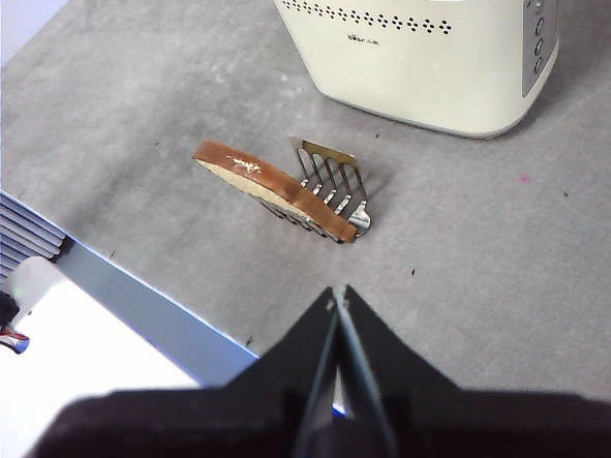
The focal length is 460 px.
Check whether the rack at <333, 183> sits less than 10 inches away from the jaw tips. (yes/no) -> no
Operator question: how far should I jog the arm left/right and up/down to center on the toaster at <414, 34>? [inches] Roughly is fine. -> 2 right, then 3 up
Tool tip moves 20 inches along its heading. Still short of the toaster at <414, 34> afterwards? (yes/no) -> no
Camera distance of the bread at <271, 188>? [inches] Roughly is fine. Number only. -> 13
How far must the arm move sideways so the gripper is aligned with the bread at <271, 188>? [inches] Roughly is fine. -> 2 left
